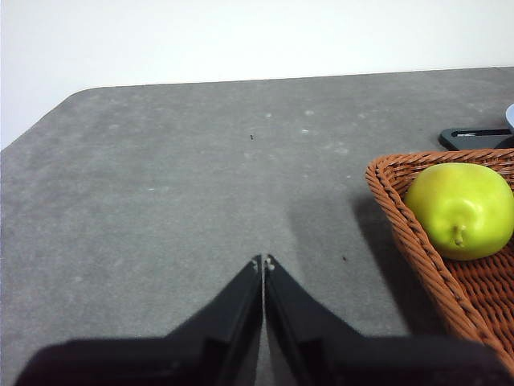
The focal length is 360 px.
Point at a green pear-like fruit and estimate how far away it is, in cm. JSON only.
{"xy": [459, 209], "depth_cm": 23.5}
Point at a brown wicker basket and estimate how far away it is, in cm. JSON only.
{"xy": [401, 218], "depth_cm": 24.1}
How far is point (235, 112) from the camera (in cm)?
59.2
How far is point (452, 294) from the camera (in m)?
0.192
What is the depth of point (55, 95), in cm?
71.5
